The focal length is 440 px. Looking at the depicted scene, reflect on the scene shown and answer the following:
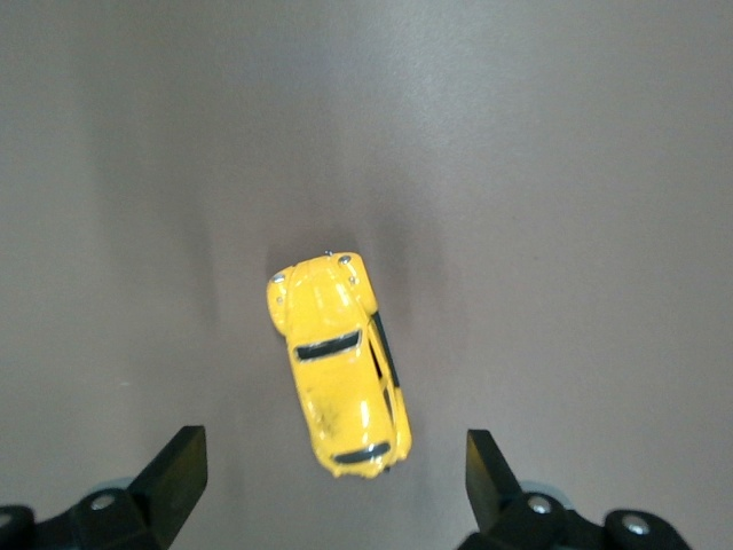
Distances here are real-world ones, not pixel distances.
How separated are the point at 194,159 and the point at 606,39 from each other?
0.675 feet

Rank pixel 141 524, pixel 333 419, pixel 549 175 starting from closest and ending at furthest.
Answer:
pixel 141 524 < pixel 333 419 < pixel 549 175

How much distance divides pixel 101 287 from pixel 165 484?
0.451 ft

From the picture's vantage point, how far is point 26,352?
0.22 m

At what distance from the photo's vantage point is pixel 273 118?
213mm

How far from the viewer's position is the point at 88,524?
0.10 metres

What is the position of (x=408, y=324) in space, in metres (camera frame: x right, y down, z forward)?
(0.019, 0.024, 0.219)

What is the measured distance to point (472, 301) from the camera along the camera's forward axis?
8.57 inches

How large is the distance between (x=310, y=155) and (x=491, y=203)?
0.09 m

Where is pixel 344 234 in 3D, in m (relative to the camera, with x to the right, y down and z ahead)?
(-0.012, -0.021, 0.217)

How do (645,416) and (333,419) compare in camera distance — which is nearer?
(333,419)

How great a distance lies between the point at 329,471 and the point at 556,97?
0.21 metres

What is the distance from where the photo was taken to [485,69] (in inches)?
8.27

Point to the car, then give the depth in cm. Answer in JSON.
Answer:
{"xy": [339, 363], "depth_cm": 18.8}

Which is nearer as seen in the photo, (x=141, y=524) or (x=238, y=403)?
(x=141, y=524)

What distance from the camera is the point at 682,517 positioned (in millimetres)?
222

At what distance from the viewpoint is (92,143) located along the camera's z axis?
21.5cm

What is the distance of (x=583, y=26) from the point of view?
20.8 centimetres
